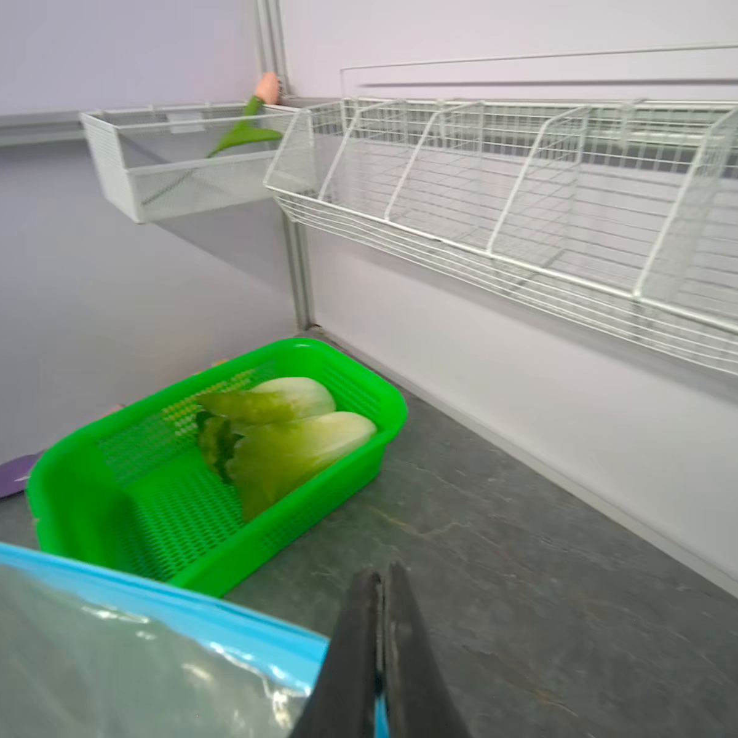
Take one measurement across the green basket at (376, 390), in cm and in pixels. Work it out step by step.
Real size ~ 25.0 cm
Edges: (178, 382), (264, 564)
Size in the image = sqrt((264 - 178)**2 + (564 - 382)**2) = 201 px
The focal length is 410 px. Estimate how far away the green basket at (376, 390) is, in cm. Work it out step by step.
Distance from the camera = focal length * real size / size in the image = 410 * 25.0 / 201 = 51.0 cm
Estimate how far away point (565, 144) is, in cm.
39.6
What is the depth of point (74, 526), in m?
0.440
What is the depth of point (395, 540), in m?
0.466
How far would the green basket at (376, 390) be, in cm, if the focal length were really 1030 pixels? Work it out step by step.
Distance from the camera = focal length * real size / size in the image = 1030 * 25.0 / 201 = 128.1 cm
